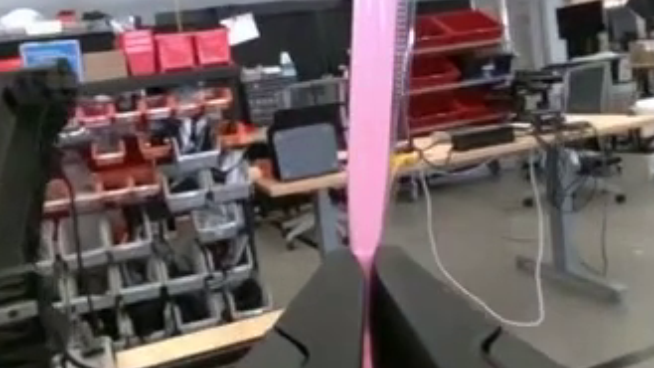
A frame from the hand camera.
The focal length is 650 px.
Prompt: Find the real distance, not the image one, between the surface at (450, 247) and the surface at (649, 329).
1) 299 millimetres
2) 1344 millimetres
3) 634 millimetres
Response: 2

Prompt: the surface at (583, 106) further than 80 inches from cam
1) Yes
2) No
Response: 1

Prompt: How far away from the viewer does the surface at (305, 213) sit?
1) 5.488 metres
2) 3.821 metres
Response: 2

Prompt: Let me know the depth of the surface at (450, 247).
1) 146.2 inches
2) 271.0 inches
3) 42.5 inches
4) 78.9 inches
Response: 1

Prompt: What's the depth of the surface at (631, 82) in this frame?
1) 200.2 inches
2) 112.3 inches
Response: 1

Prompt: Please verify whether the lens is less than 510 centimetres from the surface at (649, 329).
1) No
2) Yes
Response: 2

